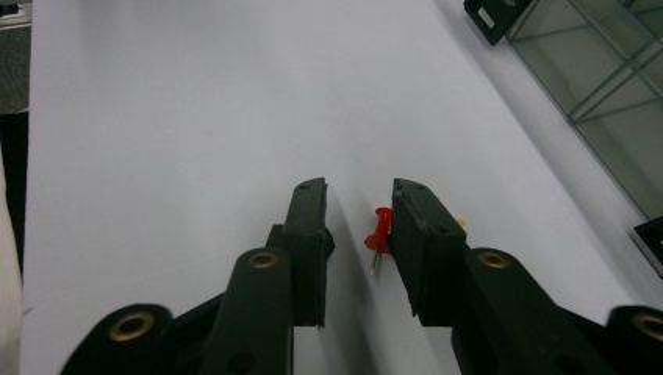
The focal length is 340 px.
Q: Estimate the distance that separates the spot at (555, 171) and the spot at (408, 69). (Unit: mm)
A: 72 millimeters
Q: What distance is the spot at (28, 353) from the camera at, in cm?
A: 9.4 centimeters
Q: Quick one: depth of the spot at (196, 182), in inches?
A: 4.7 inches
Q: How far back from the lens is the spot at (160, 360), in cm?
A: 5.1 centimeters
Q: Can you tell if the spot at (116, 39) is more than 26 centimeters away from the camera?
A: no
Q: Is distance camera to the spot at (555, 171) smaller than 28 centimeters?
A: yes
